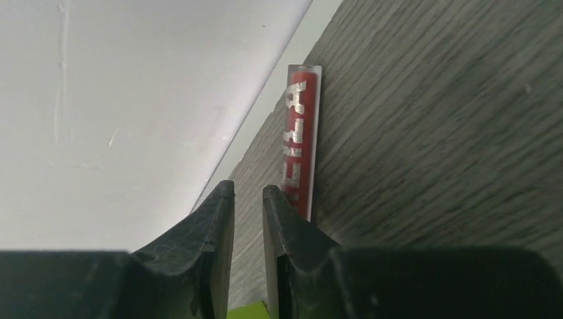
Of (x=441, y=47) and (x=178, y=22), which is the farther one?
(x=178, y=22)

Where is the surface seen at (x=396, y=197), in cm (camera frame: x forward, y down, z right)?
(11.5, 1.2, 3.5)

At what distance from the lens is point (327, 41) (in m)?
0.14

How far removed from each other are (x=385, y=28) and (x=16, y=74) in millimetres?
143

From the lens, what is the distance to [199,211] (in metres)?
0.11

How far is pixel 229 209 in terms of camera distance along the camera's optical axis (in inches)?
5.12

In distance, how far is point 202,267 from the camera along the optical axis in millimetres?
70

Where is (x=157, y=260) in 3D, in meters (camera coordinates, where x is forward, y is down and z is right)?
(0.071, 0.020, -0.025)

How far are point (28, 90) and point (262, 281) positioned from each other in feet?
0.47

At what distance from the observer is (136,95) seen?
0.567 ft

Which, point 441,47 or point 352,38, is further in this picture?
point 352,38

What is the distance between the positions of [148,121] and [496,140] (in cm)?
16.3

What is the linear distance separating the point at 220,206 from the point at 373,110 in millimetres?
58

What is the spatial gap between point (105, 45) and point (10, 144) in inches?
3.16

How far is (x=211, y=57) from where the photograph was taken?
6.65 inches

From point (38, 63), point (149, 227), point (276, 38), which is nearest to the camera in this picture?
point (38, 63)

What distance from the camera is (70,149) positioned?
0.19 metres

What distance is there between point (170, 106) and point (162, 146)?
0.04 meters

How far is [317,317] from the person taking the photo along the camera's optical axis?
49 mm

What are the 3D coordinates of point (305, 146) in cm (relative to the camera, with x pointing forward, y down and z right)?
(13.9, -0.5, 0.9)

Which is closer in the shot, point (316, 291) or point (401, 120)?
point (316, 291)

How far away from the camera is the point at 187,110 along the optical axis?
0.647ft

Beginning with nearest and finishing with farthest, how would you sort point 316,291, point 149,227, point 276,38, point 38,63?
point 316,291, point 38,63, point 276,38, point 149,227
